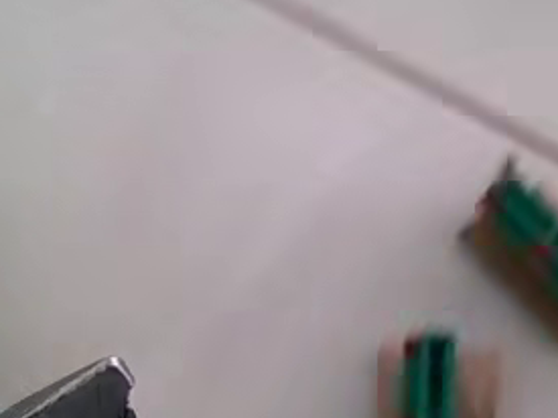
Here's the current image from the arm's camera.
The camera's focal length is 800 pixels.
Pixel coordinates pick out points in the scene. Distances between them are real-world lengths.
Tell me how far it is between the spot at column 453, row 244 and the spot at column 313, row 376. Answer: Around 5.3 cm
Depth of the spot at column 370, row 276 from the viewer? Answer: Around 20.1 cm
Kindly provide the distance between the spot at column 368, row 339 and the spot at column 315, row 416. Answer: Around 2.3 cm
